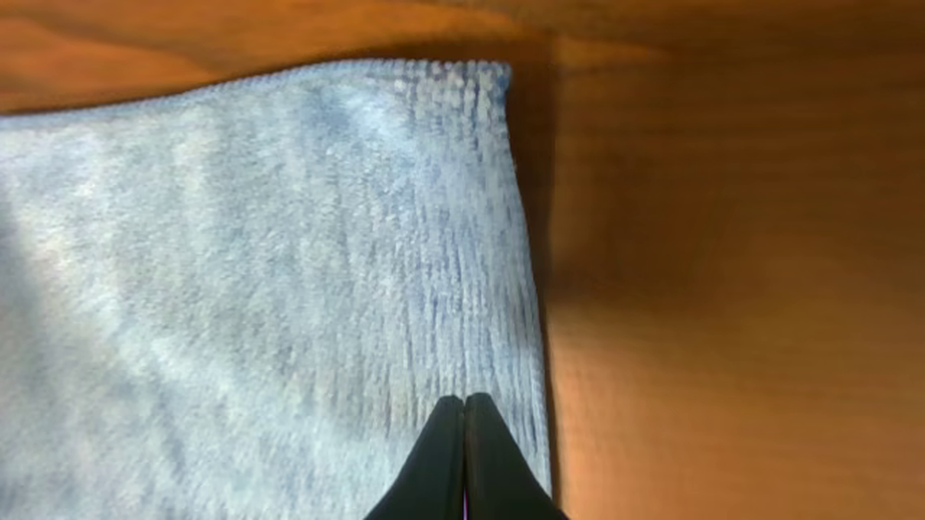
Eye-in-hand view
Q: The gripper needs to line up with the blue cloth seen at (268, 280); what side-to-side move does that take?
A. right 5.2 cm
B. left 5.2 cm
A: B
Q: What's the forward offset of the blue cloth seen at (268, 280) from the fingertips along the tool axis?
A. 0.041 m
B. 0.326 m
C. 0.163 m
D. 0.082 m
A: A
